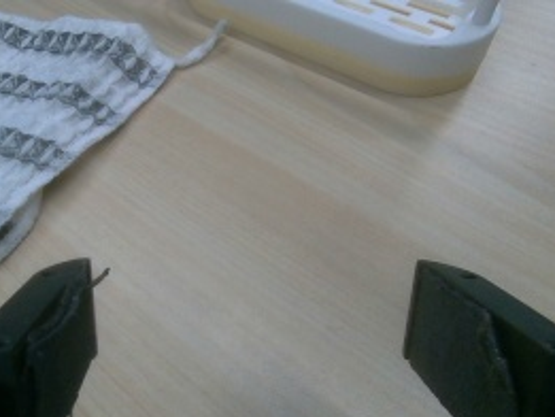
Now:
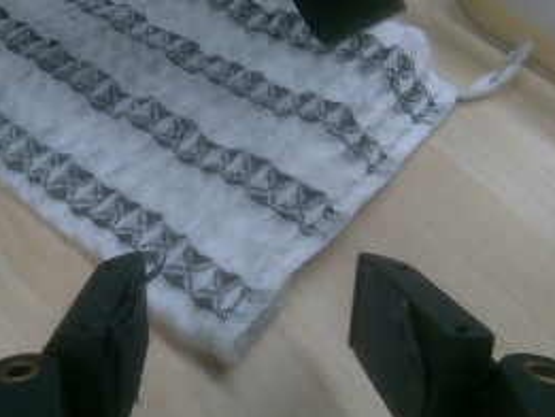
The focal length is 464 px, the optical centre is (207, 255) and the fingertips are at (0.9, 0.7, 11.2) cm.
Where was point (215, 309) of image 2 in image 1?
out of view
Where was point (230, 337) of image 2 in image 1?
out of view
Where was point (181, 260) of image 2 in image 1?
out of view
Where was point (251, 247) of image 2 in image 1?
[2, 187]
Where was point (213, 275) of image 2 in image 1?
out of view
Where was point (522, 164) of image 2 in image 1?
[226, 103]
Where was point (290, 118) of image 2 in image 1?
[38, 100]
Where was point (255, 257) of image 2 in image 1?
[3, 191]
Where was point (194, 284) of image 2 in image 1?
out of view
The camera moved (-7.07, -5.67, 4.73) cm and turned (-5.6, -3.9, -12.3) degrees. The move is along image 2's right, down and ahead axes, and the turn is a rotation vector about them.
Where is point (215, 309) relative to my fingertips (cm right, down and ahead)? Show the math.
In image 1: out of view, so can't triangulate
Depth by eye ≈ 12.3 cm
Right of the camera = (x - centre x) · depth / focal length = (215 - 207) · 12.3 / 464 = 0.2 cm
Down from the camera = (y - centre y) · depth / focal length = (309 - 255) · 12.3 / 464 = 1.4 cm
From the fingertips = (right, down, depth) - fingertips = (0.2, 1.4, 12.3) - (0.9, 0.7, 11.2) = (-0.7, 0.7, 1.1) cm
Between the fingers? maybe
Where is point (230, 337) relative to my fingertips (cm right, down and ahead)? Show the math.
In image 1: out of view, so can't triangulate
Depth by eye ≈ 12.0 cm
Right of the camera = (x - centre x) · depth / focal length = (230 - 207) · 12.0 / 464 = 0.6 cm
Down from the camera = (y - centre y) · depth / focal length = (337 - 255) · 12.0 / 464 = 2.1 cm
From the fingertips = (right, down, depth) - fingertips = (0.6, 2.1, 12.0) - (0.9, 0.7, 11.2) = (-0.3, 1.4, 0.8) cm
Between the fingers? maybe
